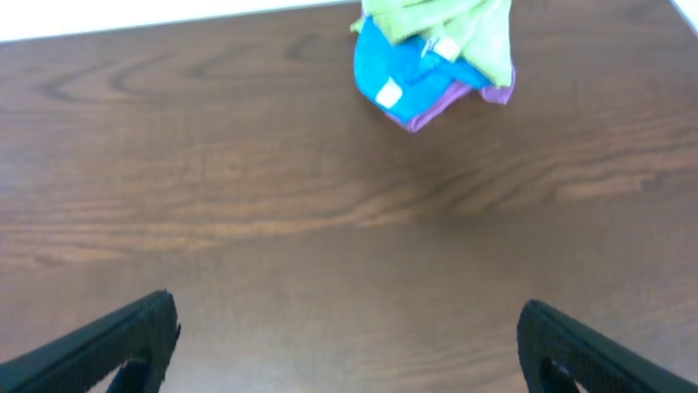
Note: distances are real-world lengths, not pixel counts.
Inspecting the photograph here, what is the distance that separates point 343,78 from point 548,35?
0.293m

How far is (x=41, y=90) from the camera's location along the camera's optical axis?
475 millimetres

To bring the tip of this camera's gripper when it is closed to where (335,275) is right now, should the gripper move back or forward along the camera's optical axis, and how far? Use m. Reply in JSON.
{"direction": "forward", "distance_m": 0.270}

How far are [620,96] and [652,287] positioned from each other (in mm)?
239

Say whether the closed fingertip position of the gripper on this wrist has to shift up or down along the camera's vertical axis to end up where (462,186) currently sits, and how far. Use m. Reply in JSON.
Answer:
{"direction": "up", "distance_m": 0.045}

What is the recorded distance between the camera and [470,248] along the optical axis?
0.371 meters

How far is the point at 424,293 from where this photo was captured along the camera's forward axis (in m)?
0.355

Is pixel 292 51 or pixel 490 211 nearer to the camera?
pixel 490 211

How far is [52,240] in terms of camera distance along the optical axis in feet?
1.275

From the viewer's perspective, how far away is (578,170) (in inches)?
15.89

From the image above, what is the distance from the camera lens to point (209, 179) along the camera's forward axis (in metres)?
0.413

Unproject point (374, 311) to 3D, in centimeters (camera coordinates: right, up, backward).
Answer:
(2.8, -11.5, -34.9)

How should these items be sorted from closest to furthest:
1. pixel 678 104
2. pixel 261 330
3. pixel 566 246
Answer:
pixel 261 330, pixel 566 246, pixel 678 104

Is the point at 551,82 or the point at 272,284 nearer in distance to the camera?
the point at 272,284

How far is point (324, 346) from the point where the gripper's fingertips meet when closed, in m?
0.268

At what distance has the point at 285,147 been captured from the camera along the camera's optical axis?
42.7 cm

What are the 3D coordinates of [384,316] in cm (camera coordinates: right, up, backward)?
(3.8, -11.9, -34.7)

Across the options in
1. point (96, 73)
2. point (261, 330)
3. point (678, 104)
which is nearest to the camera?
point (261, 330)

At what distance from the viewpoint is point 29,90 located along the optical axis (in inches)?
18.71

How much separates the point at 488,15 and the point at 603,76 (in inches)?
7.93

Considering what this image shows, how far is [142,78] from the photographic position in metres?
0.478

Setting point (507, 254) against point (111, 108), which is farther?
point (111, 108)

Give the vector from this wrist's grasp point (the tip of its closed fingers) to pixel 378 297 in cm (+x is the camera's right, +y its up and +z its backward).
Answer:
(3.3, -6.8, -26.0)

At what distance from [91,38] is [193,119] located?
0.231 meters

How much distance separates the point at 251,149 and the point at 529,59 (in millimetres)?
384

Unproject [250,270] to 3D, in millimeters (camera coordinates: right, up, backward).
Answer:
(-100, -79, -369)

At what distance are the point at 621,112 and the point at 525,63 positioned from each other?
0.130 metres
